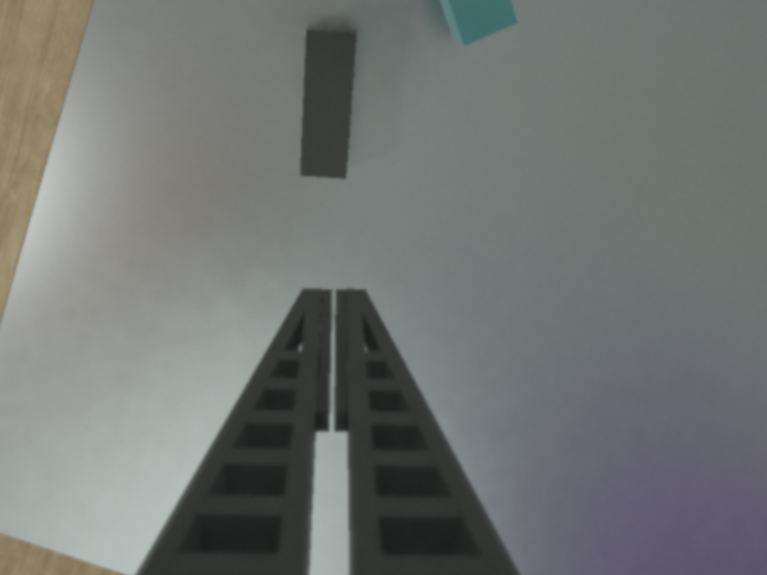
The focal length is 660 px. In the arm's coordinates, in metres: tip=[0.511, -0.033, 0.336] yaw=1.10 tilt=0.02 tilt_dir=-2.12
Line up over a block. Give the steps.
Block: at (327, 101)
Going straight down, the gripper lands at: (348, 80)
Error right in the picture ≈ -0.013 m
Error up in the picture ≈ -0.014 m
Picture right, in the arm's axes = (cos(yaw), sin(yaw)) = (cos(1.10), sin(1.10)) = (0.454, 0.891)
Picture up, in the arm's axes = (-sin(yaw), cos(yaw)) = (-0.891, 0.454)
Move = error right × picture right + error up × picture up = -0.013 × (0.454, 0.891) + (-0.014) × (-0.891, 0.454) = (0.007, -0.018) m
New position = tip + move = (0.511, -0.033) + (0.007, -0.018) = (0.518, -0.051) m
Distance to move = √(0.007² + (-0.018)²) = 0.019 m
Lined up already (within 0.02 m)? 0.019 < 0.02, so yes
